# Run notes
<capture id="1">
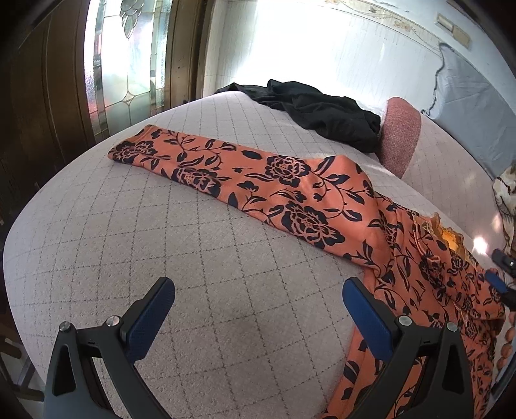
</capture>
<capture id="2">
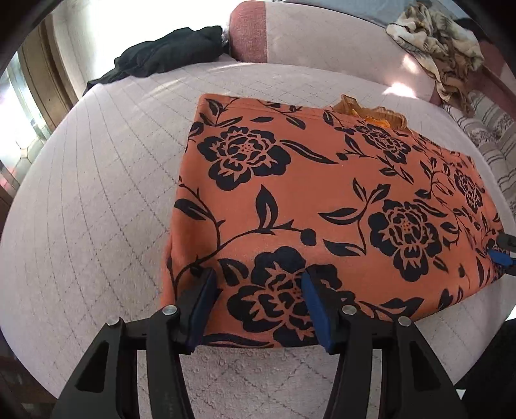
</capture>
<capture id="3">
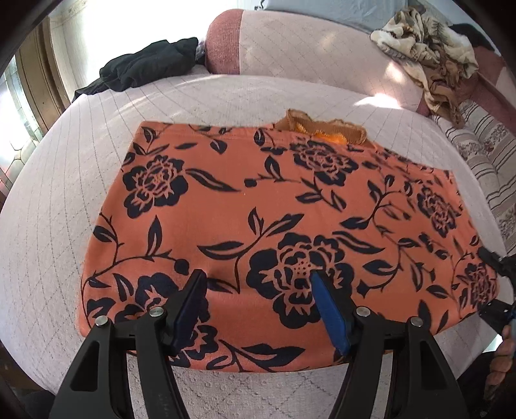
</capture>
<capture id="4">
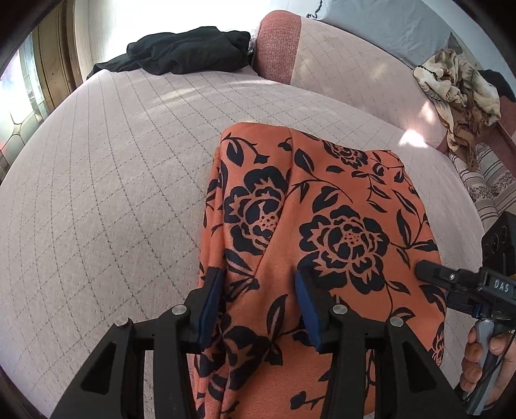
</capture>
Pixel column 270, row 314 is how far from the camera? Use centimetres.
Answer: 9.8
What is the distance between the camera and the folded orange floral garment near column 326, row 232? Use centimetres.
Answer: 12.9
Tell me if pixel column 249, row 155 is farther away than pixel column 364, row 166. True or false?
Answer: false
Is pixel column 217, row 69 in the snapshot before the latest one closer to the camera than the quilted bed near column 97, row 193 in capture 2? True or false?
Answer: false
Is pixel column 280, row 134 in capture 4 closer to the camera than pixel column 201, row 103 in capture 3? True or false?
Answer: true
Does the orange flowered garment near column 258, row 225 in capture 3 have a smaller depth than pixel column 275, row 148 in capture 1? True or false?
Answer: true
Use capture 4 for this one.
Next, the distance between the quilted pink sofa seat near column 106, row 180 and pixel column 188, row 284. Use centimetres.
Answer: 15.3
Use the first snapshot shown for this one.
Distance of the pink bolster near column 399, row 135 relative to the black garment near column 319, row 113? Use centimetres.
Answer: 26.0
